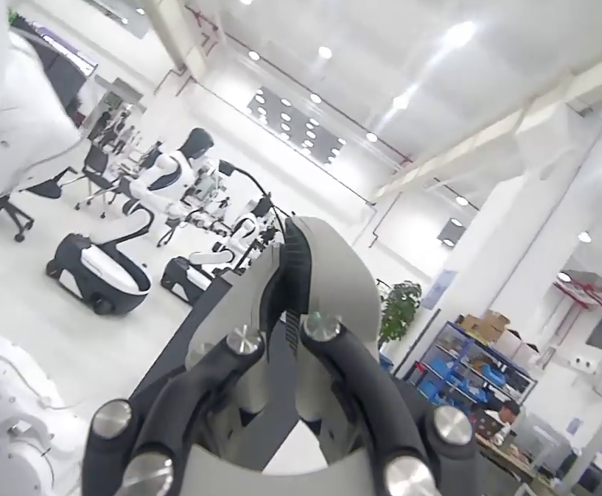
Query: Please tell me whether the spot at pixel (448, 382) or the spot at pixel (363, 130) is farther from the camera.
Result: spot at pixel (363, 130)
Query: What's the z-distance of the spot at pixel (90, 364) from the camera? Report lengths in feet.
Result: 6.4
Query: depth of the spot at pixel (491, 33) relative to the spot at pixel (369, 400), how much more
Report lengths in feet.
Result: 14.0
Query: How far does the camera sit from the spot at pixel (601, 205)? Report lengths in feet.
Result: 16.6
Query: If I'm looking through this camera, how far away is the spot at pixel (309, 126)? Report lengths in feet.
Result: 26.2
